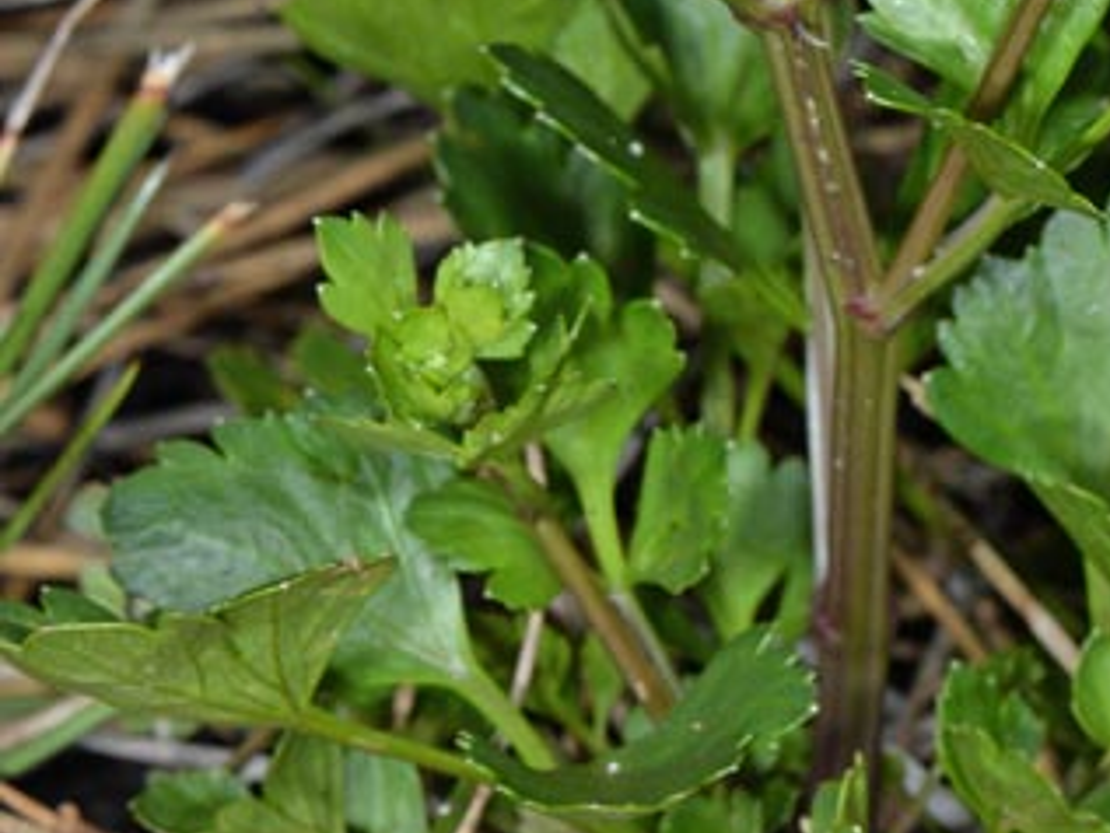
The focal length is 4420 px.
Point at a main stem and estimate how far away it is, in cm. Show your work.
Location: (842, 407)
Edge pixels: (807, 22), (870, 764)
Apparent size = sqrt((870 - 807)^2 + (764 - 22)^2) = 745 px
Real size: about 8.1 cm
Distance = focal length * real size / apparent size = 4420 * 8.1 / 745 = 48.1 cm
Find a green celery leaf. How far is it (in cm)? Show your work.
Location: (295, 530)
Edge pixels: (131, 474), (460, 607)
Apparent size = sqrt((460 - 131)^2 + (607 - 474)^2) = 355 px
Real size: about 3.9 cm
Distance = focal length * real size / apparent size = 4420 * 3.9 / 355 = 48.6 cm
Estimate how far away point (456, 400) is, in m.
0.45
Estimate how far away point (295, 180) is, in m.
0.62
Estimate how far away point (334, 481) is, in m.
0.49
